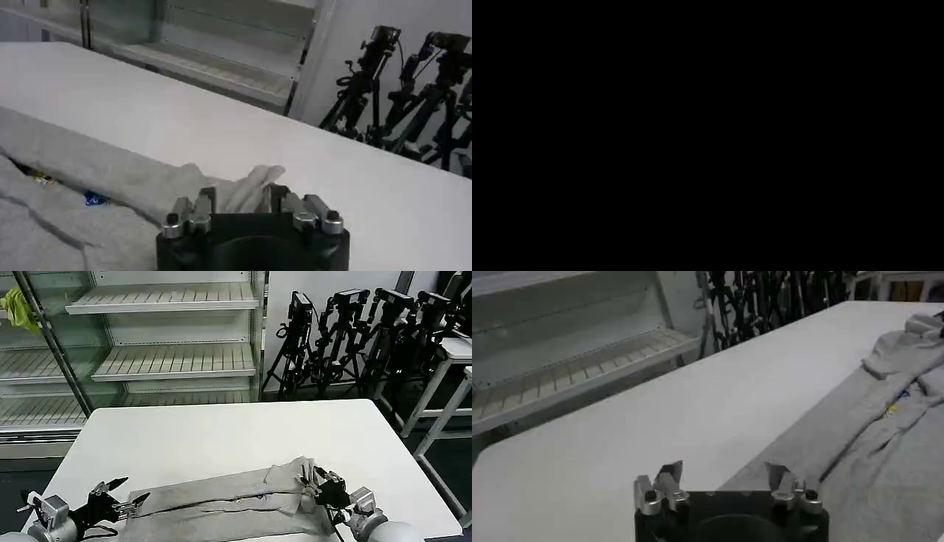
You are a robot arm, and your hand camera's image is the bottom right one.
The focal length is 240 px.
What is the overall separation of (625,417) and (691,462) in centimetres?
21.4

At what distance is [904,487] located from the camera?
0.26 meters

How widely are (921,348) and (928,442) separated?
28.0cm

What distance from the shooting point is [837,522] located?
0.802 feet

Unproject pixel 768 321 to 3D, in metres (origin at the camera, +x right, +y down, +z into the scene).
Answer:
(0.368, -0.540, 1.485)

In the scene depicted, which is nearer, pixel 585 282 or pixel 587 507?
pixel 587 507

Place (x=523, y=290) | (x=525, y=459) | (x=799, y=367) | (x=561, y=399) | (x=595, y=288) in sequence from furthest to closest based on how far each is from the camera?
1. (x=595, y=288)
2. (x=523, y=290)
3. (x=561, y=399)
4. (x=799, y=367)
5. (x=525, y=459)

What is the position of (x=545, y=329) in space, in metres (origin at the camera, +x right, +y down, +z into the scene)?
(-0.719, -0.355, 1.067)

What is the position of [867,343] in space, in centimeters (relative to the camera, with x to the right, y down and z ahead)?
(37.5, -15.6, 57.0)

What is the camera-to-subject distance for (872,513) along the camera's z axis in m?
0.25

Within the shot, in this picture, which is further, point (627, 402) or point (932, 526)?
point (627, 402)

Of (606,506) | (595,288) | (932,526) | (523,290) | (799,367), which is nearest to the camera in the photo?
(932,526)

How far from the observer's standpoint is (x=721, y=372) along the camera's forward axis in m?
0.58

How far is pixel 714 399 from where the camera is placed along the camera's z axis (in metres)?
0.49

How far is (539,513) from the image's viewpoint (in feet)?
1.07

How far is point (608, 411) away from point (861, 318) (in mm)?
759

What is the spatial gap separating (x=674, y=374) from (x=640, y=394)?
0.351 ft

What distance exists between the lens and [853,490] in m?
0.27

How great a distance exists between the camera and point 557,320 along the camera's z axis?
3.533 feet

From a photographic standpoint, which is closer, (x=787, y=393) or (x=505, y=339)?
(x=787, y=393)

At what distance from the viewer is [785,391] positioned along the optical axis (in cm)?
46.4

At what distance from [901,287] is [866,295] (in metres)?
0.40

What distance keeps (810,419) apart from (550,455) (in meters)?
0.45
